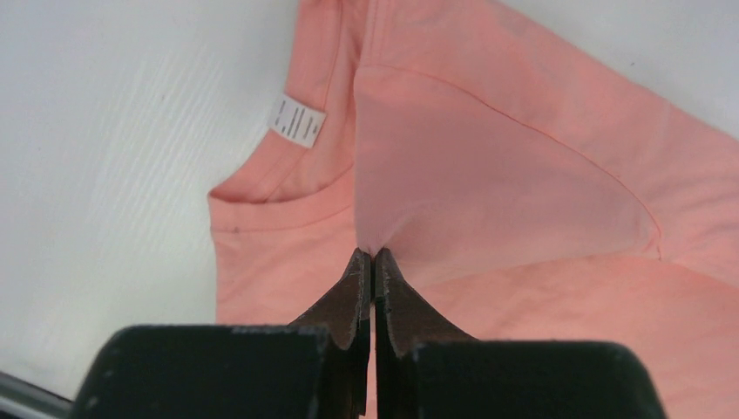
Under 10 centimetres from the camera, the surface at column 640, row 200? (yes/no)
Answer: no
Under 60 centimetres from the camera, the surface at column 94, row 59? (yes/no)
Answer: yes
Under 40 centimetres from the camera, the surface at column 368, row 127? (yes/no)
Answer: yes
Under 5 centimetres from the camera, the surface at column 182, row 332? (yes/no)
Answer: yes
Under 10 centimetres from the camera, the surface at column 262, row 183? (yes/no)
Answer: no
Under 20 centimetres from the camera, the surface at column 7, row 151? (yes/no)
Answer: no
